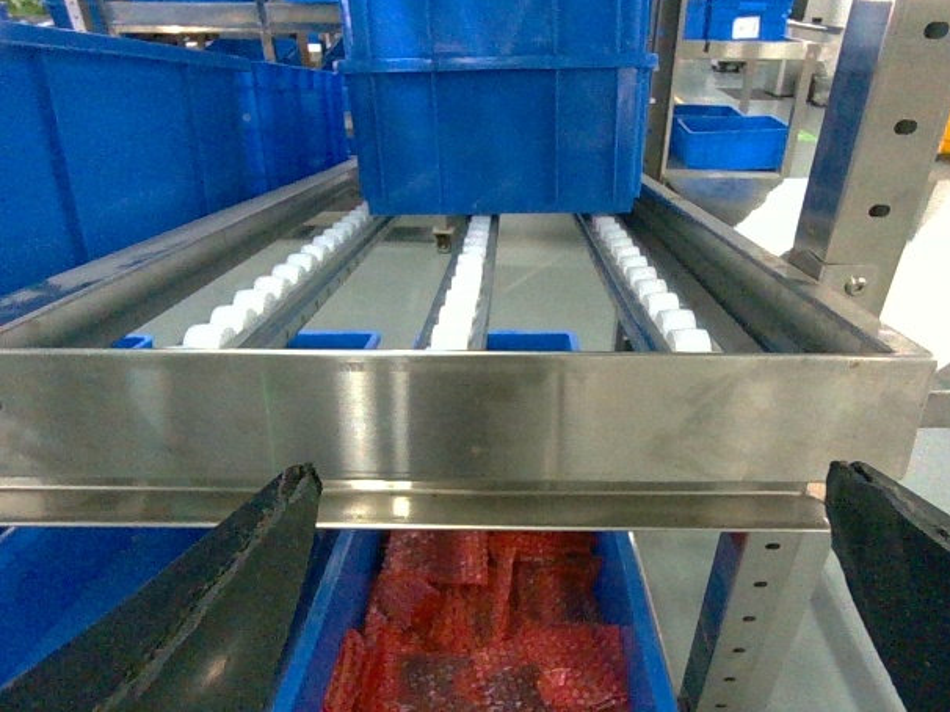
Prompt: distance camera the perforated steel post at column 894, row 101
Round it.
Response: 0.34 m.

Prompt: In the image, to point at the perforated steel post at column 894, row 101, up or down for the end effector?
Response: Up.

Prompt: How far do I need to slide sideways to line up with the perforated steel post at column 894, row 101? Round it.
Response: 0.19 m right.

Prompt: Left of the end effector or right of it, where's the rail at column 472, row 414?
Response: Left.

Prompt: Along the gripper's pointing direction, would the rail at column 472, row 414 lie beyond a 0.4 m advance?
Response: Nope.

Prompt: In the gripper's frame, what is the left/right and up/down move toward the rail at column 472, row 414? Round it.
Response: 0.03 m left and 0.10 m down.

